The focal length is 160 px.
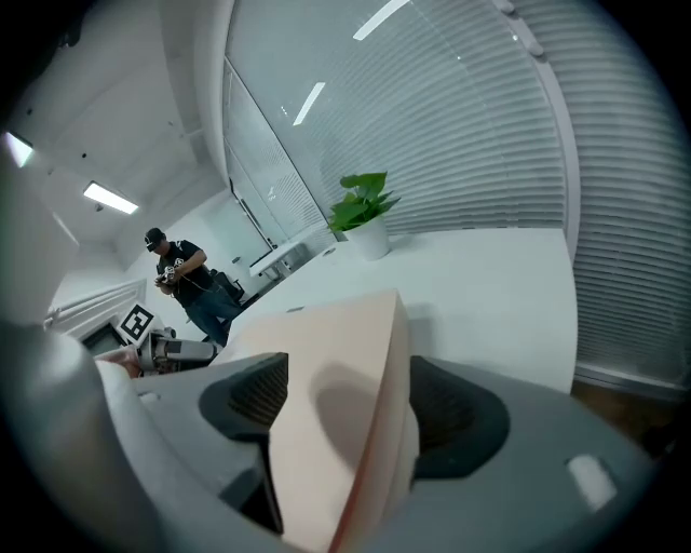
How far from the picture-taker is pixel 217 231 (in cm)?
299.5

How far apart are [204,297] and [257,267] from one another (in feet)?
2.131

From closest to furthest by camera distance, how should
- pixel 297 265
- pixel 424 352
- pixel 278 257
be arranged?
pixel 424 352 → pixel 278 257 → pixel 297 265

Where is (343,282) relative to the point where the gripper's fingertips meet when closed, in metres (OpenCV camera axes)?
(0.002, -0.036, 0.282)

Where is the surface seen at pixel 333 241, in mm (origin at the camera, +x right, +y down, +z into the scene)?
(-92, -242, 1142)

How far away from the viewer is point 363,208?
27.7 centimetres

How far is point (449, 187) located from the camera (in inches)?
16.01

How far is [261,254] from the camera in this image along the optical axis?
3.549 meters

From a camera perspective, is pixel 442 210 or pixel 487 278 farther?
pixel 442 210

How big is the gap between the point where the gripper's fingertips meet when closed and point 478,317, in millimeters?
159

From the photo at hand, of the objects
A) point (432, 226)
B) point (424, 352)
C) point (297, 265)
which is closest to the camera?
point (424, 352)

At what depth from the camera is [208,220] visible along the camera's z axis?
286.9 cm

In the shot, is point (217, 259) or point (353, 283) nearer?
point (353, 283)

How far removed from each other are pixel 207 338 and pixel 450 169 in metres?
4.736

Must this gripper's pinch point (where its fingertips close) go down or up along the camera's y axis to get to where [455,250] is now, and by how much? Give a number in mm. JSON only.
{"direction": "up", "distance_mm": 100}

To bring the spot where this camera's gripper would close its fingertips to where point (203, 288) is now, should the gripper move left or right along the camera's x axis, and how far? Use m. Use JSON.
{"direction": "left", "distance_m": 1.410}

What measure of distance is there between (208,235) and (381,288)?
162.44 inches

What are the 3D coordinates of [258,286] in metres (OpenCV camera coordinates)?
(-2.064, 0.270, 3.575)

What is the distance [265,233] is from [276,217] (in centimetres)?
206.4

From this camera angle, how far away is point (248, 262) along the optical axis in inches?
134.28

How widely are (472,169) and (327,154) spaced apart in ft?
1.957

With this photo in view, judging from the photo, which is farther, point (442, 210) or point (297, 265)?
point (297, 265)

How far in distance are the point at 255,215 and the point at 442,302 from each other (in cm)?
315.0

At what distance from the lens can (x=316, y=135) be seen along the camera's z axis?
0.603 meters

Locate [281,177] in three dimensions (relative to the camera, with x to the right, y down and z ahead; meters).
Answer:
(-0.484, -0.732, 1.067)

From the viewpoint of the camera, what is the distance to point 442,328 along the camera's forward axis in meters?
0.165

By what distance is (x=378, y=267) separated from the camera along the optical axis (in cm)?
36.3
